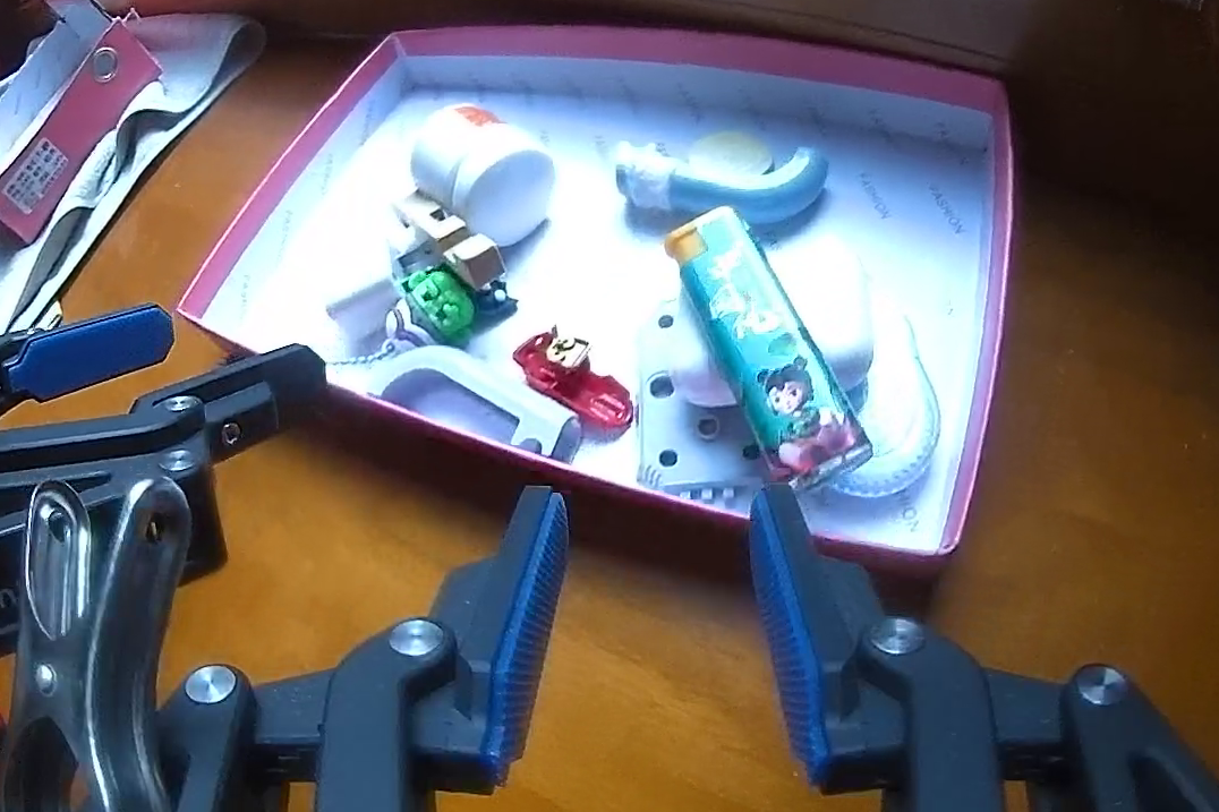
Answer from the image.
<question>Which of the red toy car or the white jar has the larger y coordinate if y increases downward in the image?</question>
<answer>the red toy car</answer>
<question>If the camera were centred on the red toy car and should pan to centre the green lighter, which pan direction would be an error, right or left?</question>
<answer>left</answer>
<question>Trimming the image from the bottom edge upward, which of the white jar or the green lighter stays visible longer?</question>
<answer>the white jar</answer>
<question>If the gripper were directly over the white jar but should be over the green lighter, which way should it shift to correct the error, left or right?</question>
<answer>right</answer>
